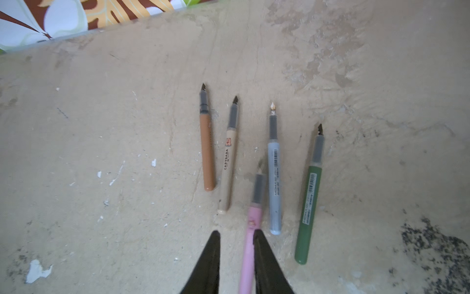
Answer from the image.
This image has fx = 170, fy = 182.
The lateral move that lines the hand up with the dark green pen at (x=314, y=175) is 0.075 m to the right.
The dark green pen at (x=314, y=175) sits 0.153 m from the camera.
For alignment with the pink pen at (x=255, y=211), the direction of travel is right.
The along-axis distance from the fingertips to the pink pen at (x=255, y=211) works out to 0.055 m.
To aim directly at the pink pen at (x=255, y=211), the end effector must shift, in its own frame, down.
